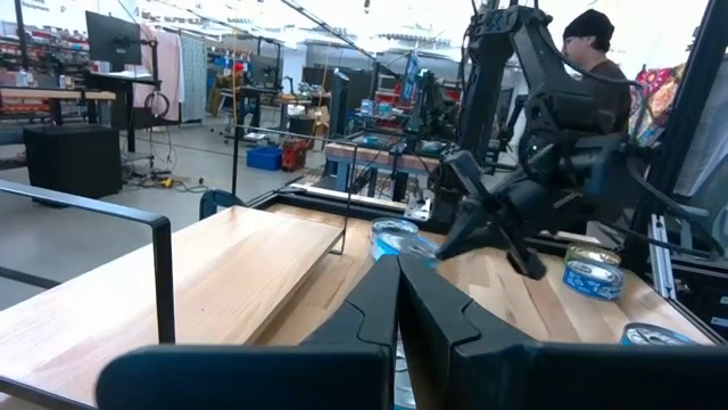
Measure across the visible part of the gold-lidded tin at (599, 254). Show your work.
Actual size ≈ 9.6 cm
Edge pixels: (567, 252), (619, 256)
Size in the image = √((619 − 567)² + (256 − 252)²) = 52 px
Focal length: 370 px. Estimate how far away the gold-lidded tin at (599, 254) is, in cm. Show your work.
Depth = focal length × actual size ÷ size in the image = 370 × 9.6 ÷ 52 = 68.3 cm
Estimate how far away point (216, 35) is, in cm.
407.9
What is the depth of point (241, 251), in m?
0.466
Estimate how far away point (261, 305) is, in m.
0.359
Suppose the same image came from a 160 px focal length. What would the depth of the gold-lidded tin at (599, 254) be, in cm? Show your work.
Depth = focal length × actual size ÷ size in the image = 160 × 9.6 ÷ 52 = 29.5 cm
